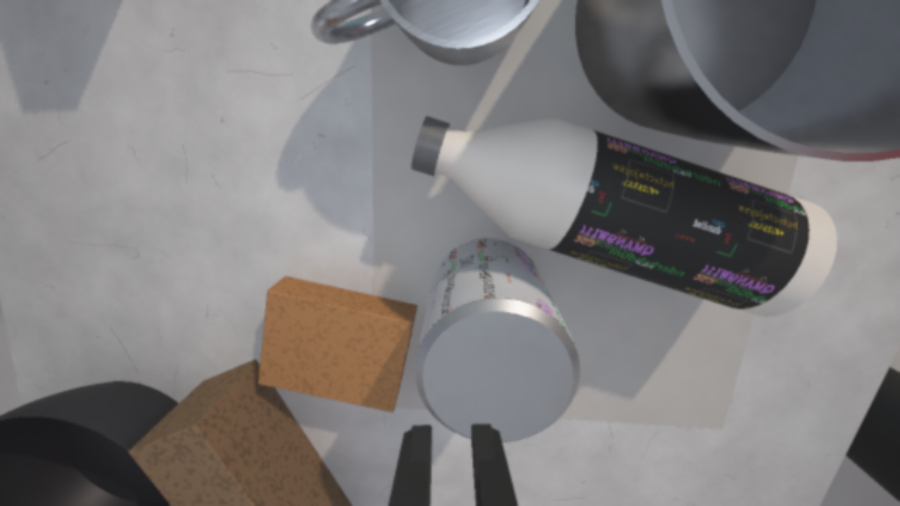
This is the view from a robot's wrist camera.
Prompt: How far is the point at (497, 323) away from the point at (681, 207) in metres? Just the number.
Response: 0.109

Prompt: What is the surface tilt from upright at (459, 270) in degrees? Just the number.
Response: 0

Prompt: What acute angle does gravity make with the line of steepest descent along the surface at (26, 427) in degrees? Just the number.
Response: 19

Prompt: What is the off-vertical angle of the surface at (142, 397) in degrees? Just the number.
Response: 22

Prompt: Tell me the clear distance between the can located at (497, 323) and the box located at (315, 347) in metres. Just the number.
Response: 0.013

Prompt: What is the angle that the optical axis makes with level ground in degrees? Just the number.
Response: 73

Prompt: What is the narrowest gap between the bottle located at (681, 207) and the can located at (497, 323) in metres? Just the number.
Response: 0.010

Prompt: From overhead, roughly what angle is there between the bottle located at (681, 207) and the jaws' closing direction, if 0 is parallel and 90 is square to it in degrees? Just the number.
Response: 18

